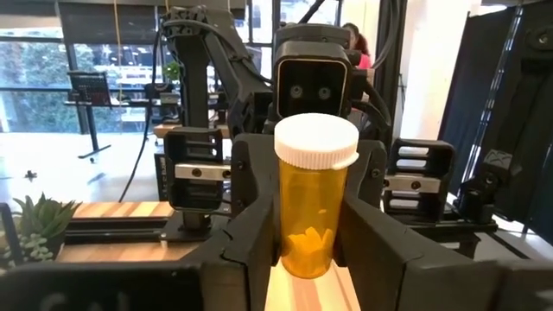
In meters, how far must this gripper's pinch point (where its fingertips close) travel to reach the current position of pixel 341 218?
0.02

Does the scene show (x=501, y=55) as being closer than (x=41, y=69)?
Yes

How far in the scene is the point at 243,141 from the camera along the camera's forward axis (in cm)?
16.0

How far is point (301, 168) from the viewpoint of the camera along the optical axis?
0.269 ft

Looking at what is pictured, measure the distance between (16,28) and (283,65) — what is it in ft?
16.59

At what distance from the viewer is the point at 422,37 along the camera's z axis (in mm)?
3557

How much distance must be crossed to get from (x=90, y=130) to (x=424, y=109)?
15.369 ft

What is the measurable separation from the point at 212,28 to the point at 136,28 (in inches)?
155.20

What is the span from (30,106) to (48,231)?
471.5cm

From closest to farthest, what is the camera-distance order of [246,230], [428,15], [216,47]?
[246,230] → [216,47] → [428,15]

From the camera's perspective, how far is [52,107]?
3.90 m

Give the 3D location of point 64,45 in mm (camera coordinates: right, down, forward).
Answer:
(-2827, -1483, 3637)

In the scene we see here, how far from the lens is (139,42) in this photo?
11.847ft

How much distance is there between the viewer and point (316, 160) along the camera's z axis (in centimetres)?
7.9

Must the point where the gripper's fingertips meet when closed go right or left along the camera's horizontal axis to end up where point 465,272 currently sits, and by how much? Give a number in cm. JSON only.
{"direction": "right", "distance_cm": 1.8}

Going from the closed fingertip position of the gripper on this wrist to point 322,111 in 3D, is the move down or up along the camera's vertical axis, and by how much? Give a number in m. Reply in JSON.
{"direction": "up", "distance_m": 0.051}

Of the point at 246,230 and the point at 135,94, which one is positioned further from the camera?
the point at 135,94

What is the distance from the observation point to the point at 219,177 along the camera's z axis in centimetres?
18.4

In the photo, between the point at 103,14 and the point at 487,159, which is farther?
the point at 103,14

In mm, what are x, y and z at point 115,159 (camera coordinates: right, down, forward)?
(-2205, 16, 3736)

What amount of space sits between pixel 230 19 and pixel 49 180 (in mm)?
3587

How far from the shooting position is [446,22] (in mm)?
3219

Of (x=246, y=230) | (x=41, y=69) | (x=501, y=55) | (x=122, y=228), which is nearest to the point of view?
(x=246, y=230)

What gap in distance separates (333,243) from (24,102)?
5.26 metres

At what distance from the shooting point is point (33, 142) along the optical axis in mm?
4259

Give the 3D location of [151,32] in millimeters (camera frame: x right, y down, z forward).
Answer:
(-1645, -1620, 3575)

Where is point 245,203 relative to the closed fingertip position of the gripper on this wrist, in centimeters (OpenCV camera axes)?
(-3.0, 0.8, 5.8)
